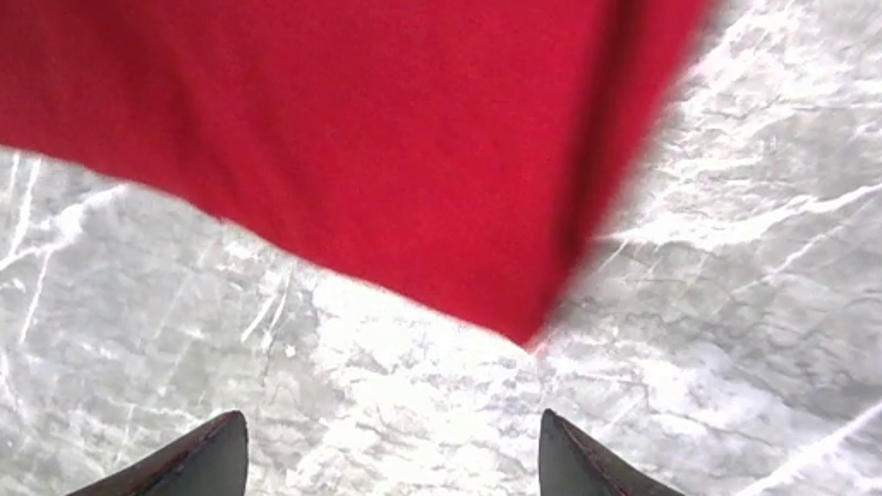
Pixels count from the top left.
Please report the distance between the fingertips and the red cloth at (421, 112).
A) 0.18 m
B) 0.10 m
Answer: B) 0.10 m
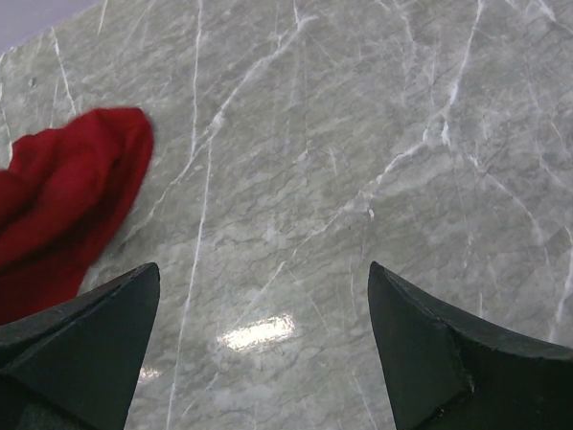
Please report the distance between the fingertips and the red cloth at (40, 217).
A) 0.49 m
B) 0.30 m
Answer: B) 0.30 m
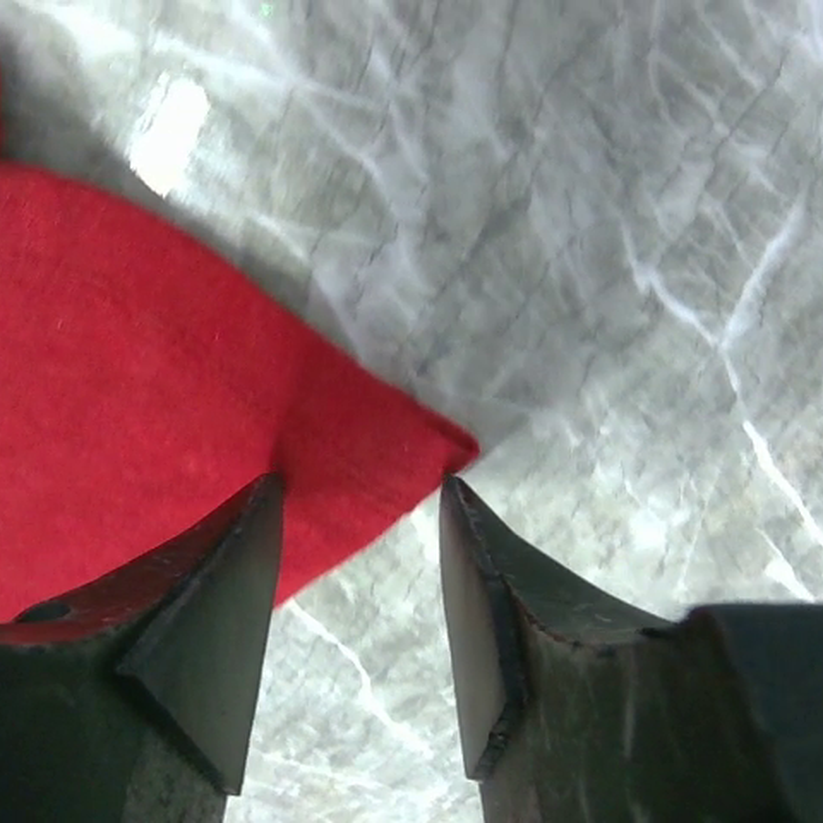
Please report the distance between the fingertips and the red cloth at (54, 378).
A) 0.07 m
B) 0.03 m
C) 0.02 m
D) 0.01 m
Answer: A) 0.07 m
